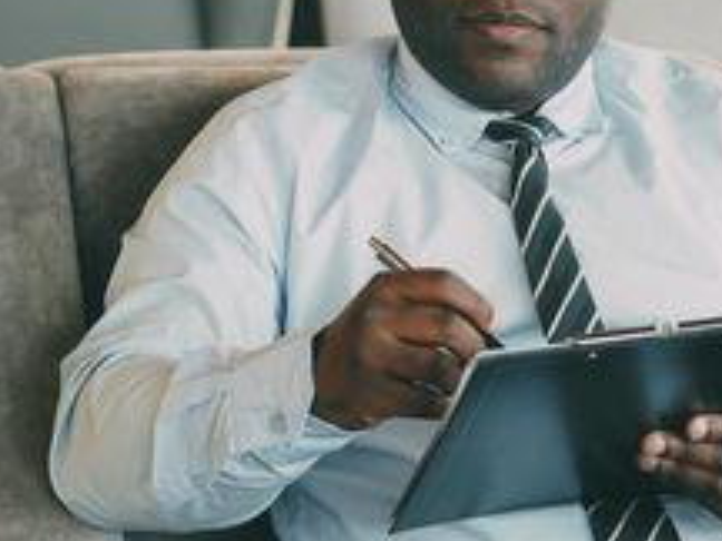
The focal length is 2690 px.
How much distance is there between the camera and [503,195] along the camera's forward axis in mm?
2087

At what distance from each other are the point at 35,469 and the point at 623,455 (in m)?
0.42

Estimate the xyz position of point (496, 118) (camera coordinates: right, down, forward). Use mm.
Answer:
(106, -119, 2109)

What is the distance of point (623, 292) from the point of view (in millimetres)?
2076

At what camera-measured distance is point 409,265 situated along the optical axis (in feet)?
6.23

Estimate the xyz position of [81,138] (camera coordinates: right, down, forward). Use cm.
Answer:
(-22, -10, 212)

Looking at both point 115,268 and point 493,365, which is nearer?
point 493,365

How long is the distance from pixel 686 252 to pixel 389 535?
34 centimetres

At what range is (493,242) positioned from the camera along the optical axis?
2.06 m

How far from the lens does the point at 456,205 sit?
6.78 ft

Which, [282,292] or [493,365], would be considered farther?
[282,292]

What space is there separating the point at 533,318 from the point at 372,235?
0.46 feet

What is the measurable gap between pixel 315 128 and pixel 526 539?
0.36 m

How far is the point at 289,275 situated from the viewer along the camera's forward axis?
2033 millimetres

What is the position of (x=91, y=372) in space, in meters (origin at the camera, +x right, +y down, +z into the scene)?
(-0.19, 0.07, 1.92)

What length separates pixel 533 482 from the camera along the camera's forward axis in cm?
188

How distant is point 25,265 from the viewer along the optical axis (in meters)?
2.04

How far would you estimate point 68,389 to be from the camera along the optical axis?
193 centimetres

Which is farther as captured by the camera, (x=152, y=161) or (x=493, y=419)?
(x=152, y=161)

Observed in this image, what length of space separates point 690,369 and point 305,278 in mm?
364

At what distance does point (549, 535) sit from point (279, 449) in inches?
9.5
